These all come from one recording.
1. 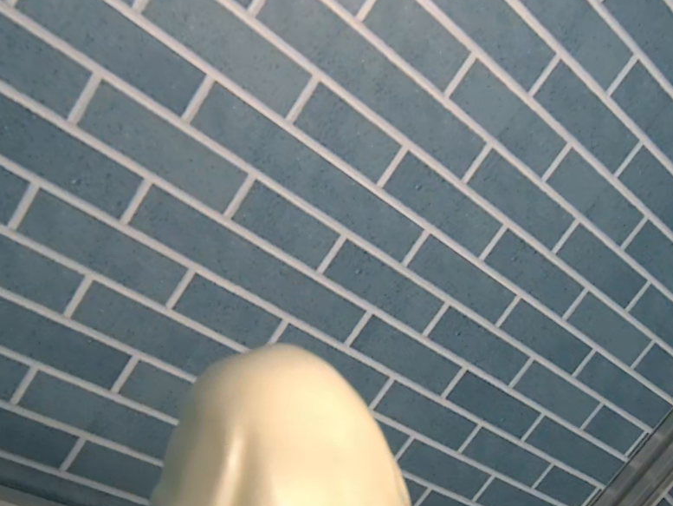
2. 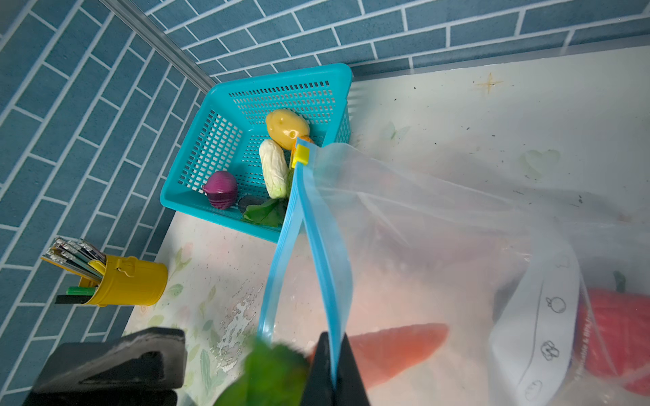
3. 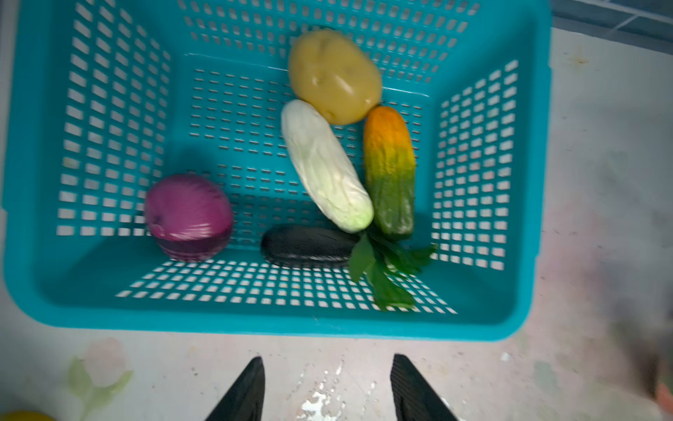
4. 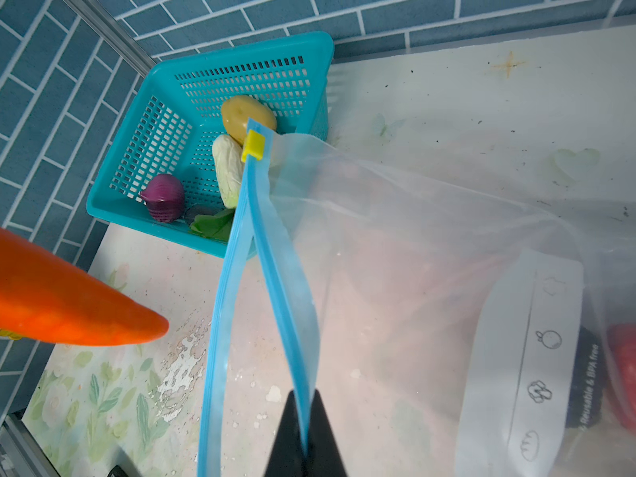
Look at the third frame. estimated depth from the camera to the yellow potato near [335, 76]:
8.2 in
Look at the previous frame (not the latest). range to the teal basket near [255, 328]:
6.1 in
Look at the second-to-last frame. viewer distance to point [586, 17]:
13.1 in
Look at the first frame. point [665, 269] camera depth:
24.3 in
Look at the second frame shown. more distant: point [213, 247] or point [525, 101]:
point [213, 247]
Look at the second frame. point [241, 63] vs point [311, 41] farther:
point [241, 63]
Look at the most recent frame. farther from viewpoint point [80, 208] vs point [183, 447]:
point [80, 208]
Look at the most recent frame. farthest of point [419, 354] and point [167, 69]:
point [167, 69]
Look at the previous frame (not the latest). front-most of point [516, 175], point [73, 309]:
point [73, 309]
